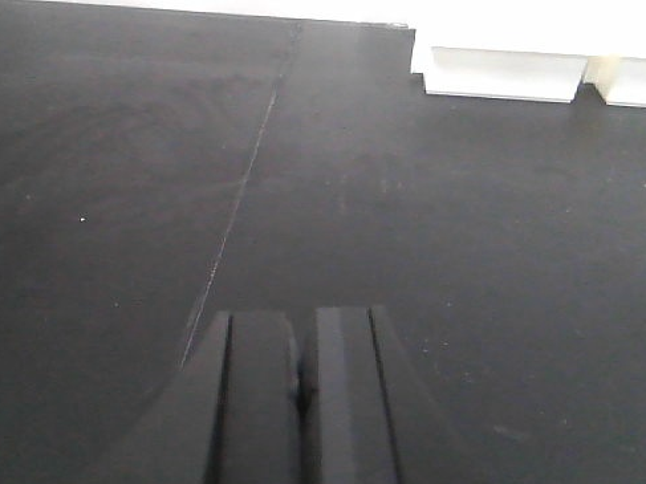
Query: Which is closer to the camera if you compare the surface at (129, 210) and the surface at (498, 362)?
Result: surface at (498, 362)
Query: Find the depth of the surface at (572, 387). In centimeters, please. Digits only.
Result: 31.7
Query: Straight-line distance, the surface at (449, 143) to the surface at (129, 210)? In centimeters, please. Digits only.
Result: 24.8
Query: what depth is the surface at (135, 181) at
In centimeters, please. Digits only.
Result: 44.2
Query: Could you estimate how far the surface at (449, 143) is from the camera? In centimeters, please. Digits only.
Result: 50.9
